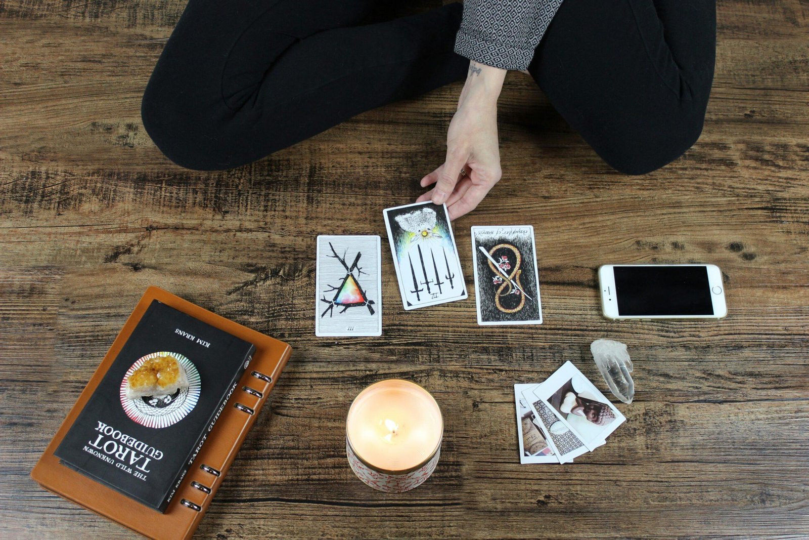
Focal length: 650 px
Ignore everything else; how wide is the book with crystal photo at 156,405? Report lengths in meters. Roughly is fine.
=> 0.11
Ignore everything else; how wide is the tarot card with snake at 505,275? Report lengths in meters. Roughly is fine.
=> 0.07
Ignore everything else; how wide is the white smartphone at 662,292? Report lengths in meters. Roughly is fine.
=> 0.06
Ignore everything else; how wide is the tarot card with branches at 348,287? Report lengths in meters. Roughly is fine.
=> 0.07
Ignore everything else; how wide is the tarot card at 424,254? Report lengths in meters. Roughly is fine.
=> 0.07
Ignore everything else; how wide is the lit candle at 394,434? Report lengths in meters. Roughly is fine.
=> 0.09
